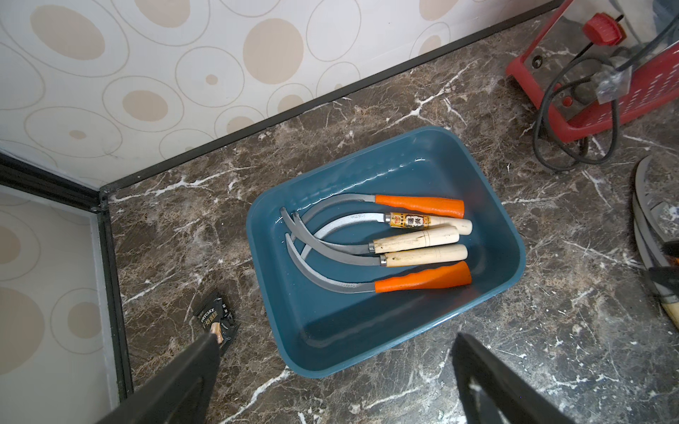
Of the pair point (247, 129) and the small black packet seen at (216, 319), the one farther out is point (247, 129).
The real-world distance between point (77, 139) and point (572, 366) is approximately 82.1 cm.
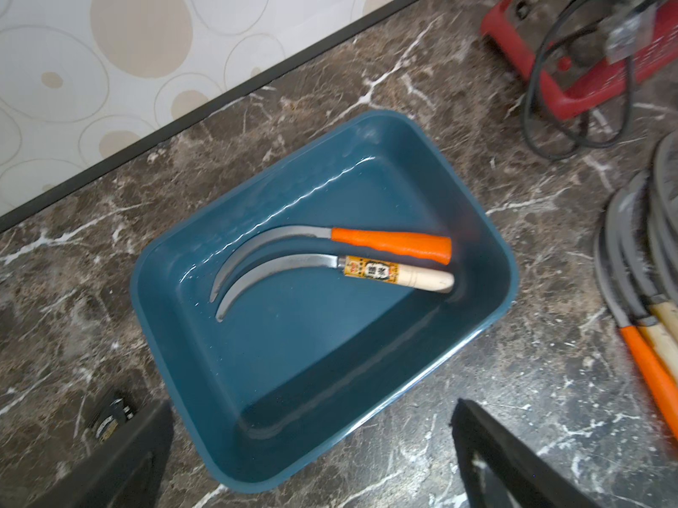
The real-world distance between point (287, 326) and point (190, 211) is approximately 19.0 cm.
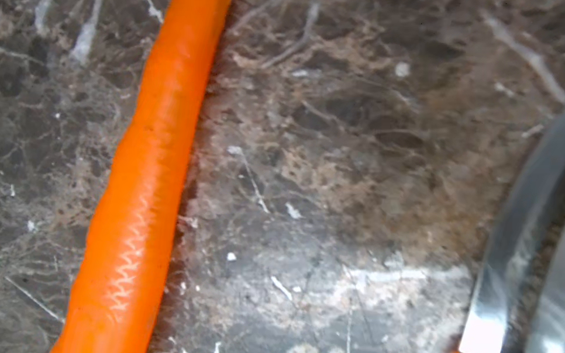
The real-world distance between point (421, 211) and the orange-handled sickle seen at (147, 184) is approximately 8.7 cm.
